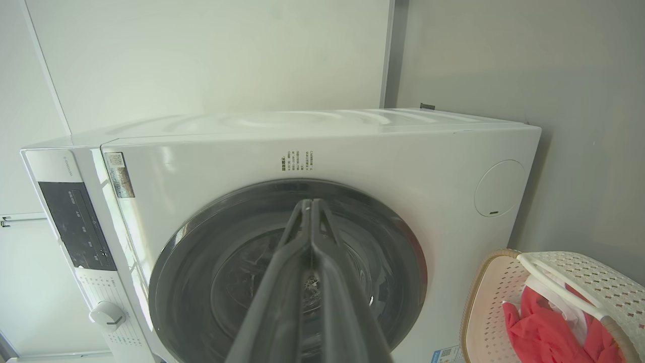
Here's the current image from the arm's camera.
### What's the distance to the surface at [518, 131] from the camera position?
Approx. 43.6 centimetres.

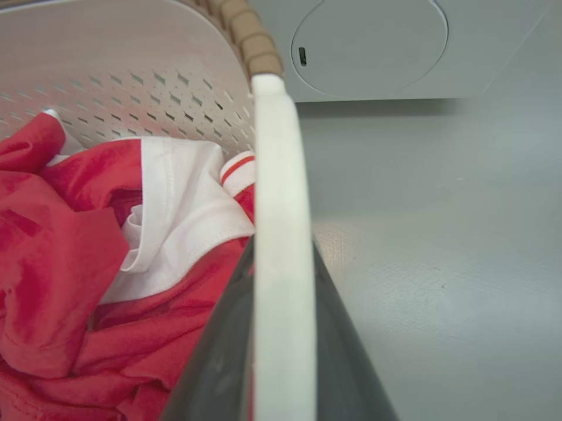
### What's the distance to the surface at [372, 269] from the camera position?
Approx. 20.8 centimetres.

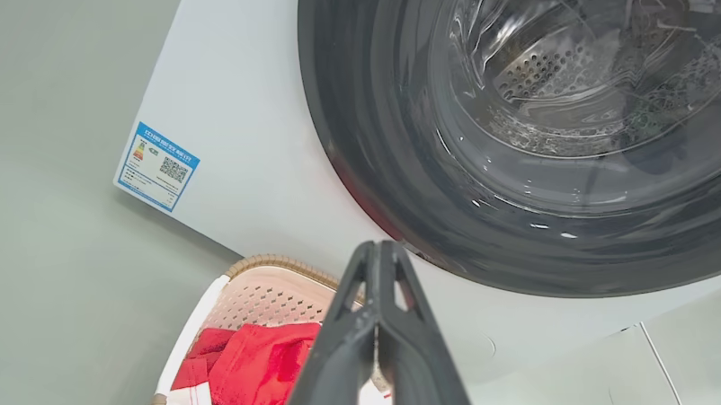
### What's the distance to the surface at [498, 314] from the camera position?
Approx. 56.7 centimetres.

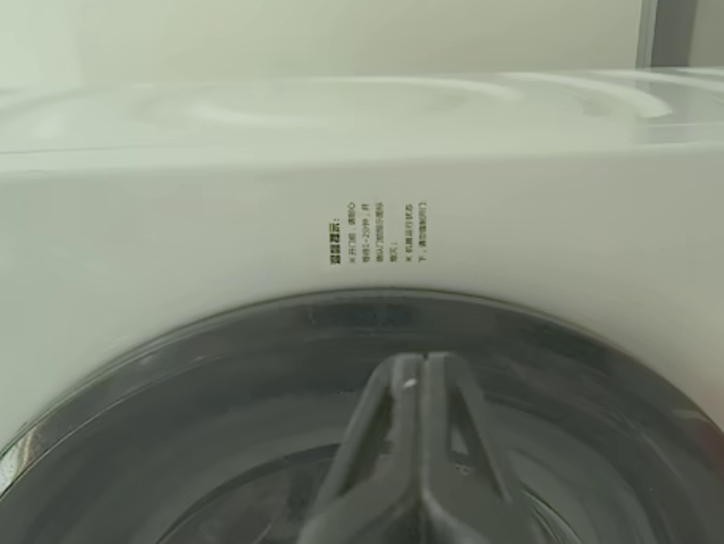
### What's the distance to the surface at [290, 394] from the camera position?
Approx. 41.7 centimetres.

